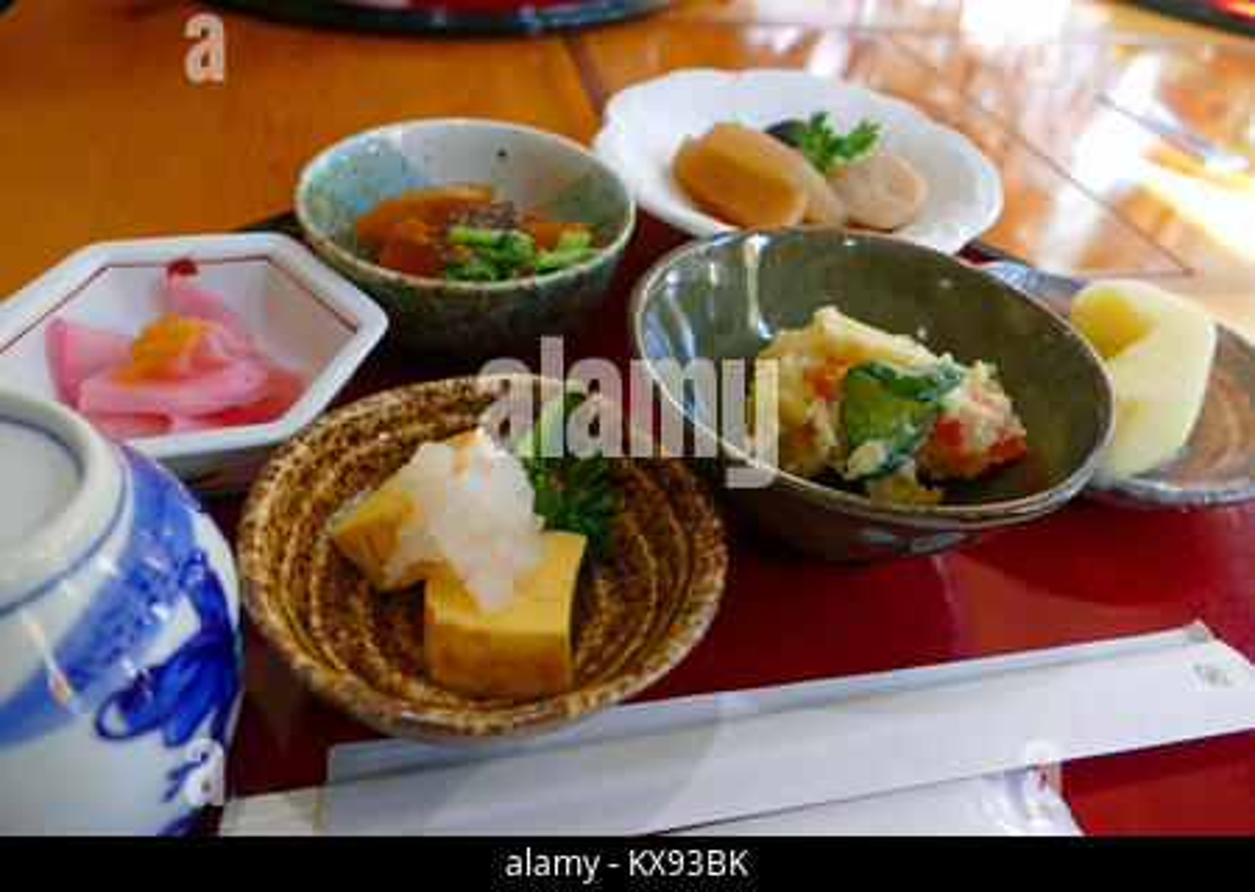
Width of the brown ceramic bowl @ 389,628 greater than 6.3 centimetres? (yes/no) Yes.
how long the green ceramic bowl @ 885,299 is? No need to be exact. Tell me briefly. Around 13 centimetres, longest side.
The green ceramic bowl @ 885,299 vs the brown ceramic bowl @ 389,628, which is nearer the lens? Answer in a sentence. I'd say the brown ceramic bowl.
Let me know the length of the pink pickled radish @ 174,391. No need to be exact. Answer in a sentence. That's around 4 centimetres.
